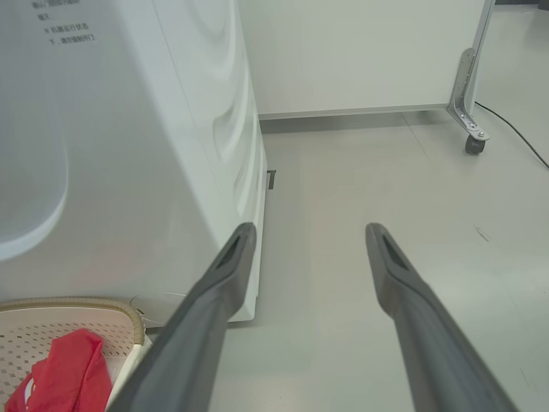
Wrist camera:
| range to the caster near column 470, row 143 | 68.4 centimetres |
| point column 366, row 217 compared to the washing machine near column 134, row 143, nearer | the washing machine near column 134, row 143 |
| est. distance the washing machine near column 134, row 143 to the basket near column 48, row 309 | 29.1 centimetres |
